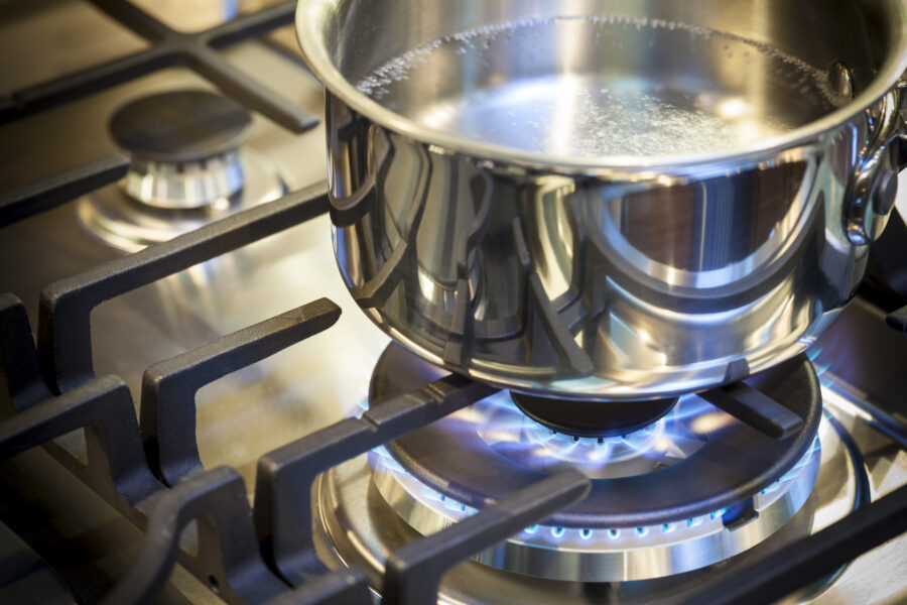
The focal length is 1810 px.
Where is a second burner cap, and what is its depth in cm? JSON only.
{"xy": [180, 126], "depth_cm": 66.7}
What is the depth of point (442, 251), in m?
0.470
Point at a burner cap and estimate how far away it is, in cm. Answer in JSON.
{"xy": [608, 498], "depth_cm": 51.5}
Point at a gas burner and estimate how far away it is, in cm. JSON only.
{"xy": [633, 477], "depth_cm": 52.3}
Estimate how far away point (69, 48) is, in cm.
76.1
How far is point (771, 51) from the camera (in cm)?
56.2
